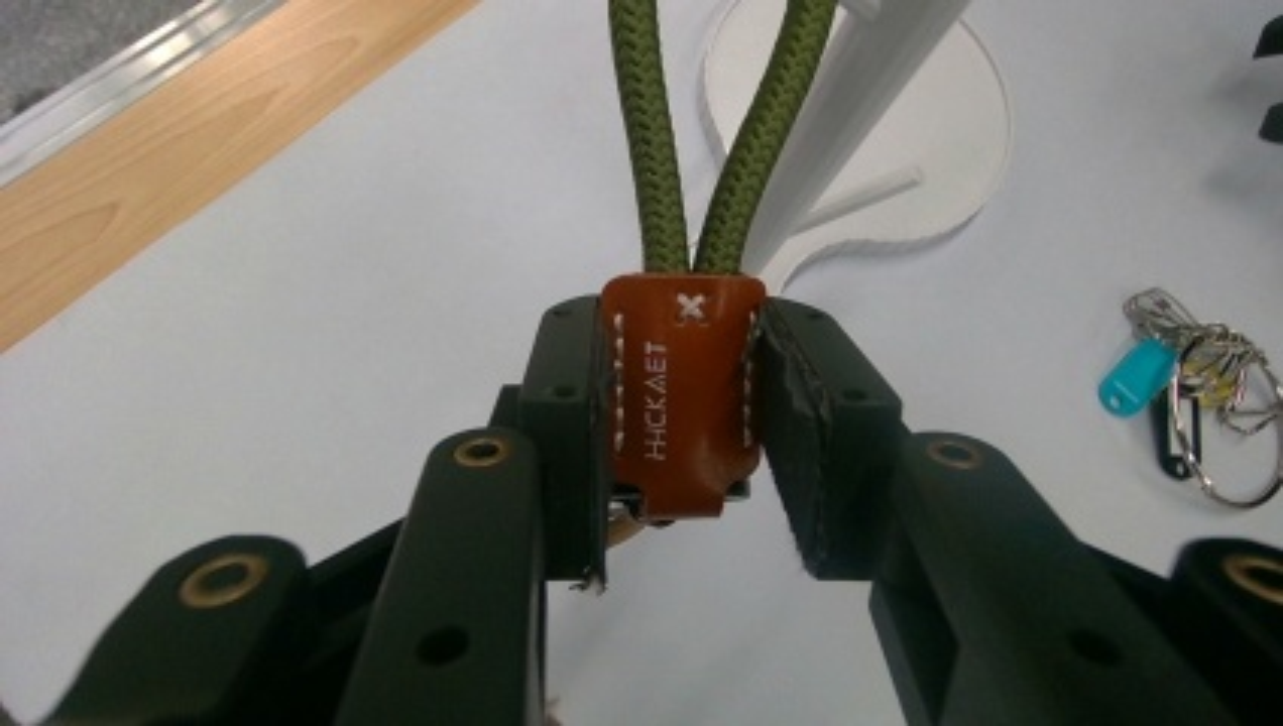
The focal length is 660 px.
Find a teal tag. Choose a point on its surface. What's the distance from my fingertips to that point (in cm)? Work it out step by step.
Where the fingertips would meet: pixel (670, 334), depth: about 10.8 cm
Teal tag: pixel (1139, 376), depth: about 32.7 cm
Ahead = object depth - fingertip depth = 32.7 - 10.8 = 21.9 cm
Right of the fingertips: about 24.5 cm
Down from the fingertips: about 1.1 cm
Distance = sqrt(ahead^2 + right^2 + down^2) = sqrt(21.9^2 + 24.5^2 + 1.1^2) = 32.9 cm
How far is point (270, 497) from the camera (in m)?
0.27
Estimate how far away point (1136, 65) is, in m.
0.39
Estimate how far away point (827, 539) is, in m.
0.08
